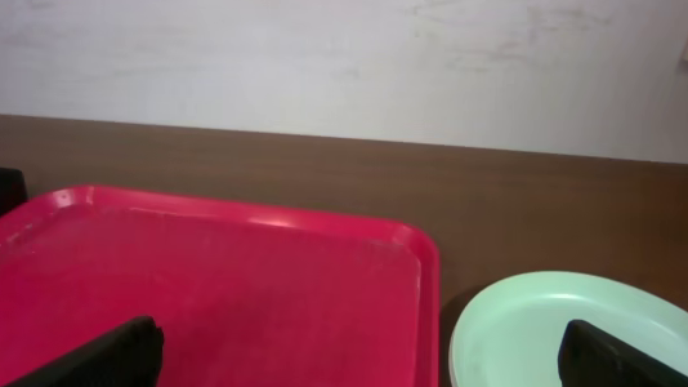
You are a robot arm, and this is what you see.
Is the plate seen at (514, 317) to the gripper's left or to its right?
right
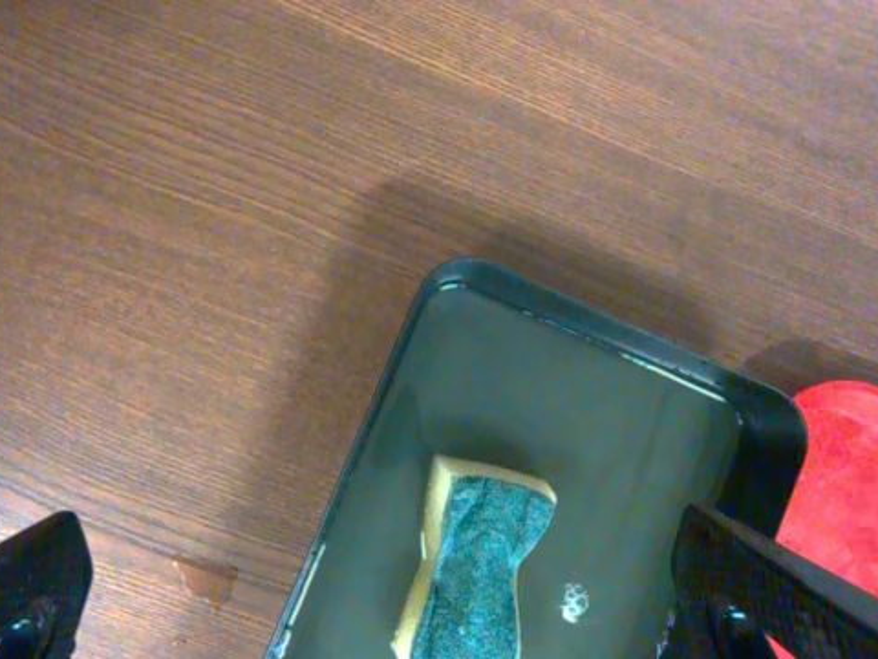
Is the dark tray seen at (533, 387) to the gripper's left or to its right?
right
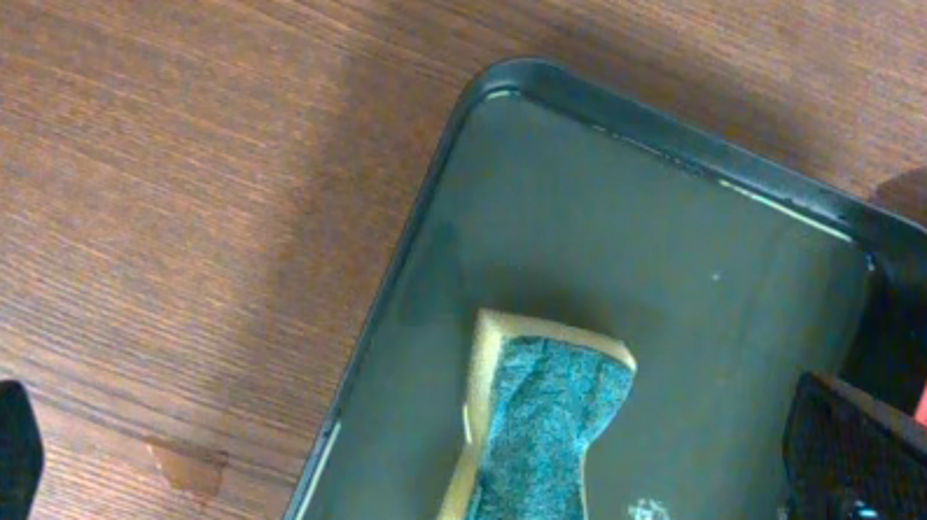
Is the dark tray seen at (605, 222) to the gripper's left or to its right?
right
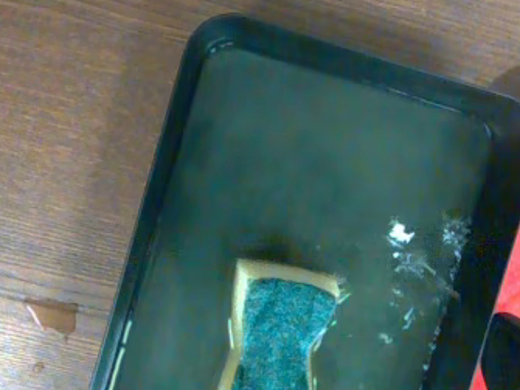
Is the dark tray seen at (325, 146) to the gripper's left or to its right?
right
